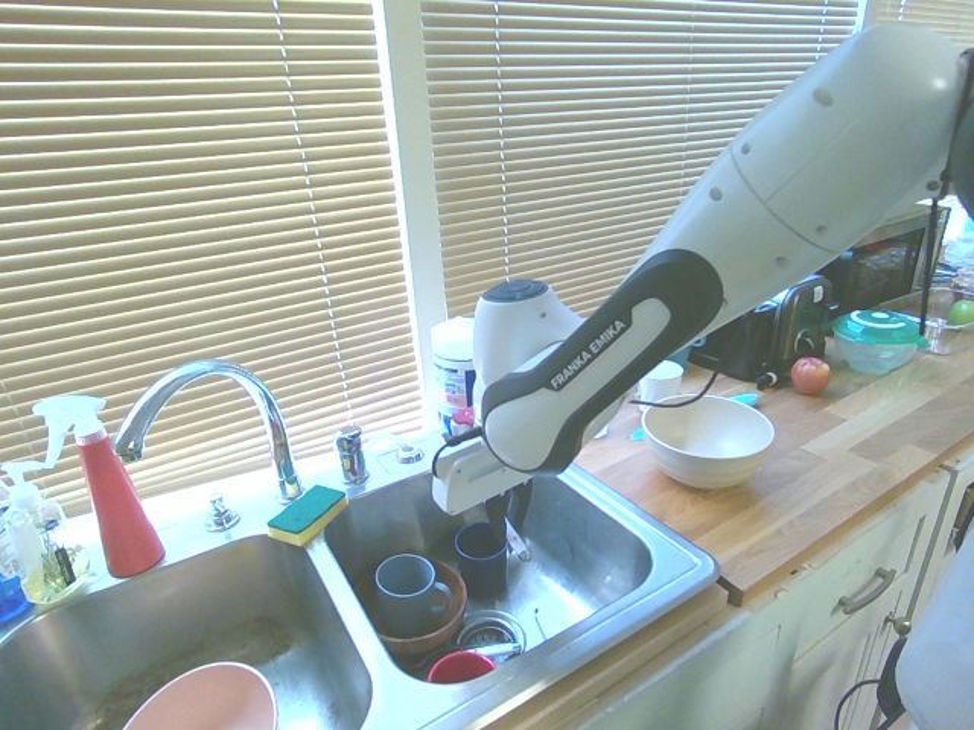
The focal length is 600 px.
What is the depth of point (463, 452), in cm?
66.2
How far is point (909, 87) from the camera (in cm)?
33.2
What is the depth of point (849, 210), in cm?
37.4
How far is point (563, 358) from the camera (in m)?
0.474
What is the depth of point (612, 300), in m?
0.443
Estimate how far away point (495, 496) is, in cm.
72.6
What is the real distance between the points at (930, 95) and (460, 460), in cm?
49.2
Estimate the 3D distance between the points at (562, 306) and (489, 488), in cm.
23.7
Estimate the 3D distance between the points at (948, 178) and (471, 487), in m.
0.503
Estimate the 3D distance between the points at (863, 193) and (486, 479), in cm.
46.3
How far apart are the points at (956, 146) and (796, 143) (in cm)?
8.4
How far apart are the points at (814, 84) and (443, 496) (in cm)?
50.6
